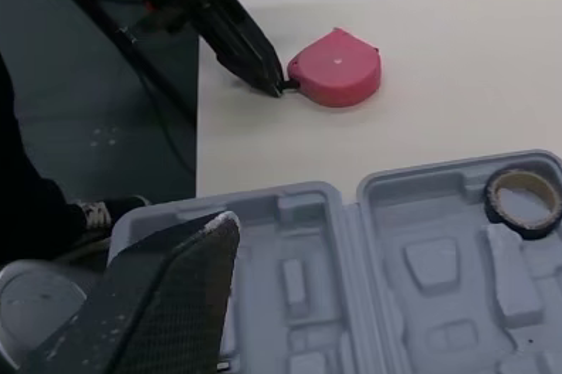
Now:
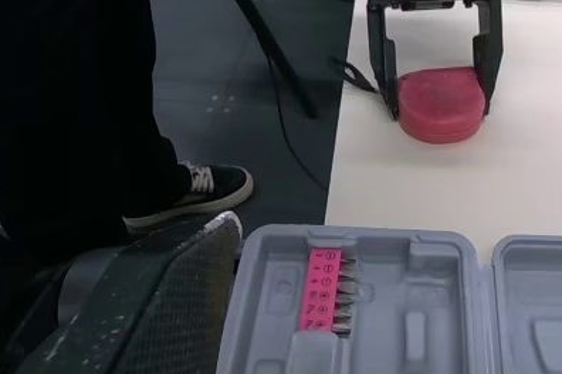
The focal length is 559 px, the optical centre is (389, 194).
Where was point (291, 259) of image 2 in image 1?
hidden
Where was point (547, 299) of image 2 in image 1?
[414, 225]
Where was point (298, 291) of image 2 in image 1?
hidden
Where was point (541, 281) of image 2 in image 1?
[407, 210]
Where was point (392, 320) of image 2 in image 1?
[272, 273]
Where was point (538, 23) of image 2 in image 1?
out of view
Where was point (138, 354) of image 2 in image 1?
on the gripper
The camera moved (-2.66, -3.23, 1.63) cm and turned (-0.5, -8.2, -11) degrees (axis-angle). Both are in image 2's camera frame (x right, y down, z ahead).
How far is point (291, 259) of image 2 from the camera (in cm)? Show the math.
In image 1: hidden, so can't triangulate
Estimated depth ≈ 29.3 cm
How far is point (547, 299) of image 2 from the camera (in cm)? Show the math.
In image 1: (414, 225)
Lens distortion: small
With the camera's turn undone = (414, 225) rotated by (0.5, 8.2, 11) degrees = (489, 233)
Parallax in y = 233 − 299 = -66 px
Pixels from centre = 233 − 194 = 39 px
Depth = (focal length × move down − pixels from centre × move ahead) ÷ parallax = (559 × (-3.23) − 39 × 1.63) ÷ (-66) = (-1805.57 − 63.57) ÷ (-66) = -1869.14 ÷ (-66) = 28.3 cm
